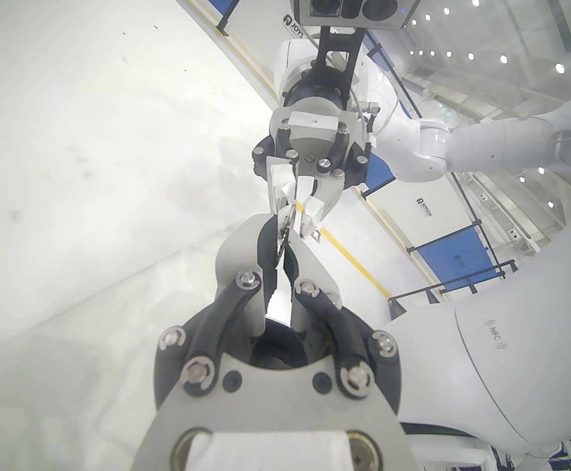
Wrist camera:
Need to know the nearer one: point (x=309, y=4) or point (x=413, y=199). Answer in JSON.
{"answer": "point (x=309, y=4)"}
How far would I have to move to get from point (x=278, y=45) to point (x=413, y=199) in a straight line? I need it in m. No need to be exact. Answer in JSON.
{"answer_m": 2.8}
Which is closer to the camera if you compare point (x=331, y=263) and point (x=485, y=193)? Answer in JSON.
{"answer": "point (x=331, y=263)"}
Could you estimate how far point (x=278, y=45) is from the camera? I need it in m. No need to be exact. Answer in JSON.
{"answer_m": 2.4}
Depth of point (x=212, y=142) minus depth of point (x=323, y=327)? I need it in m. No need to be exact. Answer in JSON.
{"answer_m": 0.3}
